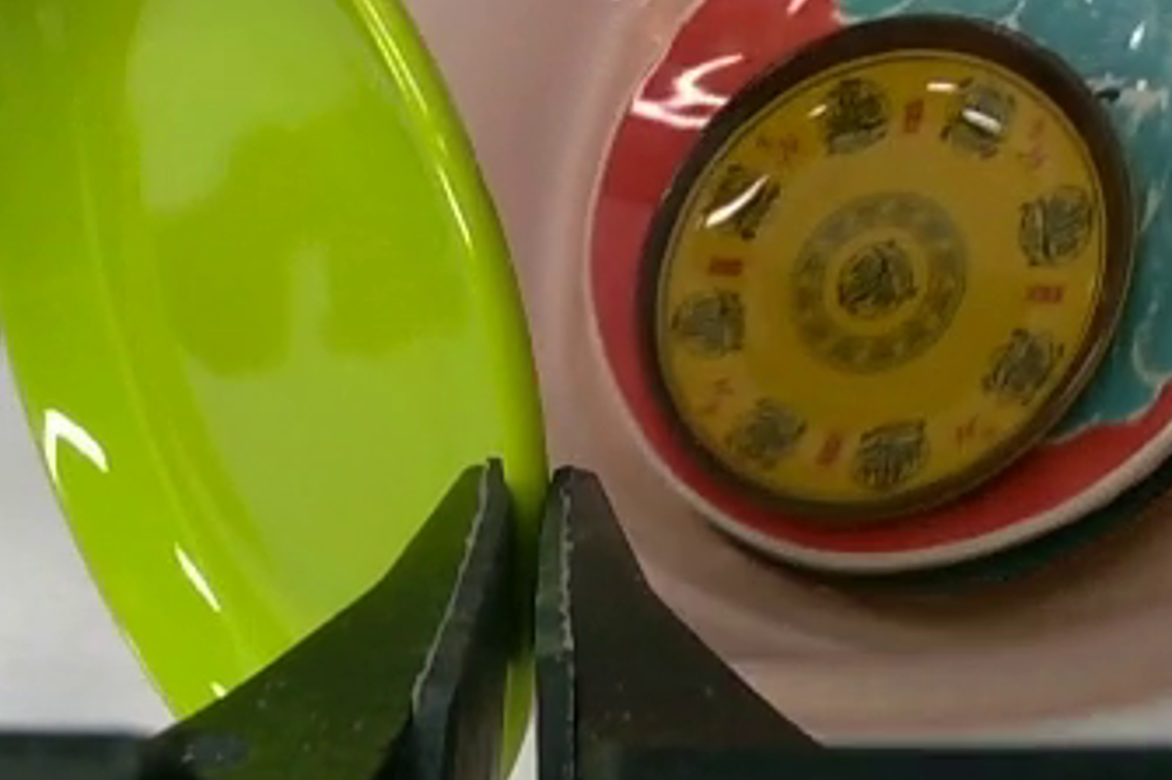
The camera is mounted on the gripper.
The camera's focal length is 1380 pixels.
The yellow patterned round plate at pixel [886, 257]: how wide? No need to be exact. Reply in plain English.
I'd estimate 6 inches.
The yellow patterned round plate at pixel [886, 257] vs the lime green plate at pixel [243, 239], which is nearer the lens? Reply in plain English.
The lime green plate, by the look of it.
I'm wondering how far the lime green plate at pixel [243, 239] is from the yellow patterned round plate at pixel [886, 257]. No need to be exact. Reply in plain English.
Roughly 9 inches.
